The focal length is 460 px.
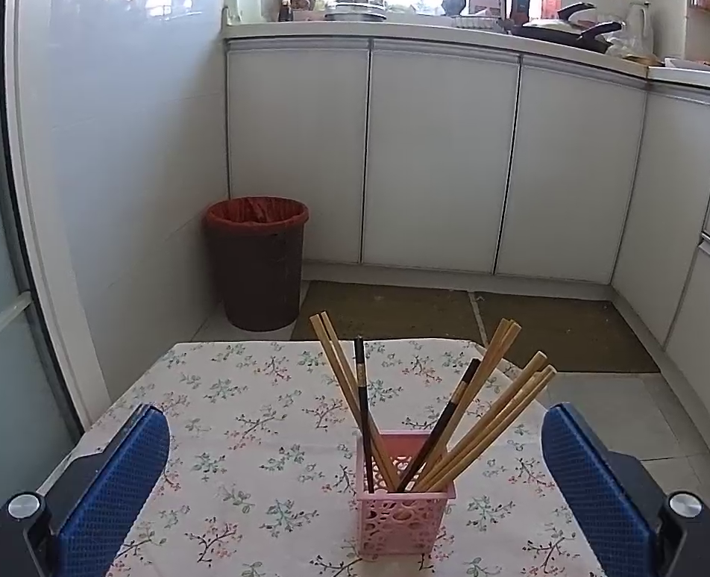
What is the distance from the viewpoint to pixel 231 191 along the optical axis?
1.31 metres

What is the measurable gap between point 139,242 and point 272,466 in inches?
22.75

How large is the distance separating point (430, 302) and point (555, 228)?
0.44 metres

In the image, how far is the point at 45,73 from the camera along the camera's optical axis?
36.7 cm

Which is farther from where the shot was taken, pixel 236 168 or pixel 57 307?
pixel 236 168

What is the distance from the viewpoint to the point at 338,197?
1.29m

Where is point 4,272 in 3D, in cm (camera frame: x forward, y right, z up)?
(37.9, -36.6, 1.6)

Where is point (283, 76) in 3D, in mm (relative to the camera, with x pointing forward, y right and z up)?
(1147, -194, 574)

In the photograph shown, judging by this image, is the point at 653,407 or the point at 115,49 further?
the point at 653,407

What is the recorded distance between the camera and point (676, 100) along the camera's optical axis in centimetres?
89.9

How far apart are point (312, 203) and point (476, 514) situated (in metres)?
1.04

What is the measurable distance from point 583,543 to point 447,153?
41.04 inches

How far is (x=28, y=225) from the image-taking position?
1.276 feet

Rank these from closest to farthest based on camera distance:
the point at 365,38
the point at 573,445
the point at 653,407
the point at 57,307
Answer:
the point at 573,445 → the point at 57,307 → the point at 653,407 → the point at 365,38

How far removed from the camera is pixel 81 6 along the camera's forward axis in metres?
0.52

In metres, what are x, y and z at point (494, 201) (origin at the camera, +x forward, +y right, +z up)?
(1.254, 0.395, 0.246)

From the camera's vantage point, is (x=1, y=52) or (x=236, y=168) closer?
(x=1, y=52)

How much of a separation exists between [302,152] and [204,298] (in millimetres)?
485

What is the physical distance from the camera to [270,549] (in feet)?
1.23

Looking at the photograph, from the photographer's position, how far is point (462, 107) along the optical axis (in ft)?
3.75

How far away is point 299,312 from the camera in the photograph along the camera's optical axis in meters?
1.28

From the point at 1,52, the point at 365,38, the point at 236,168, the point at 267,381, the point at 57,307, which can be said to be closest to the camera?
the point at 1,52

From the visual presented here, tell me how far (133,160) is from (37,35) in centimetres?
45.1
